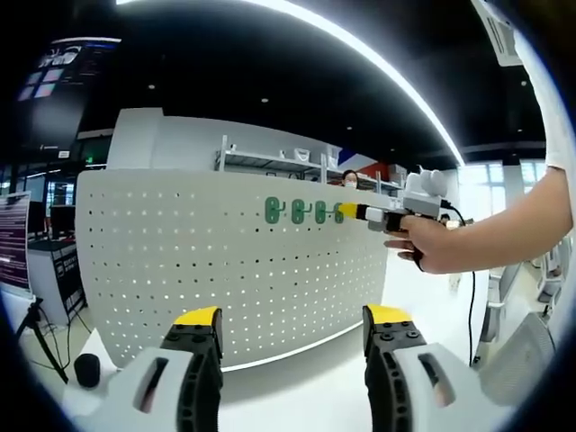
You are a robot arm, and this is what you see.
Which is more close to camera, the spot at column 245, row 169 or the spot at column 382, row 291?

spot at column 382, row 291

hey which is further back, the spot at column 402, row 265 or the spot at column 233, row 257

spot at column 402, row 265

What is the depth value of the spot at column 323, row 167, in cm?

274.2

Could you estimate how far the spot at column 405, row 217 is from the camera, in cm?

25.5

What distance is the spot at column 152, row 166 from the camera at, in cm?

206.6

